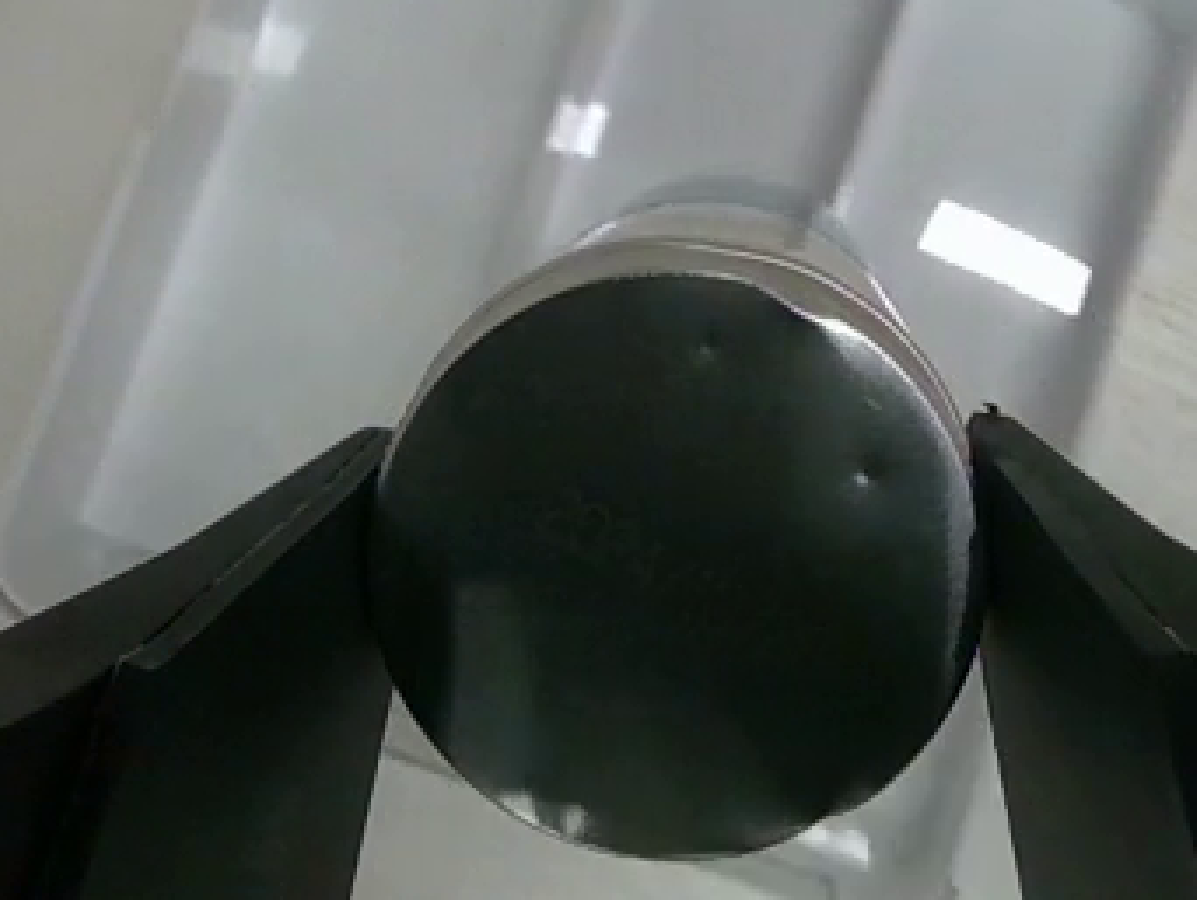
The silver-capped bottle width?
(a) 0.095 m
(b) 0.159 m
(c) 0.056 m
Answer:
(c)
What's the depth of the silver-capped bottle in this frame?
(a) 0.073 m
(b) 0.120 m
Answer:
(b)
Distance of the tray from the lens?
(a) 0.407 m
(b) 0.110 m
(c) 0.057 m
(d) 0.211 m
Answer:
(a)
